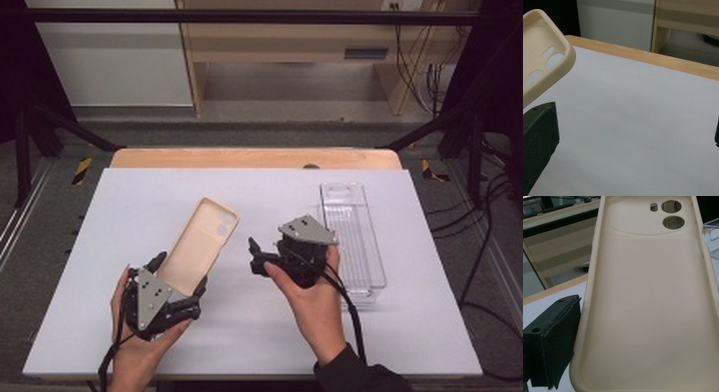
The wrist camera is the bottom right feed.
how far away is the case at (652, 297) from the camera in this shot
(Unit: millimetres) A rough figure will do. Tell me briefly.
Roughly 98 mm.

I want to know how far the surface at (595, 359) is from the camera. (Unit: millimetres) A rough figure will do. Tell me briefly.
Roughly 85 mm.

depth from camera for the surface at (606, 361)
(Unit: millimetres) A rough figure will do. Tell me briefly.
Approximately 85 mm.

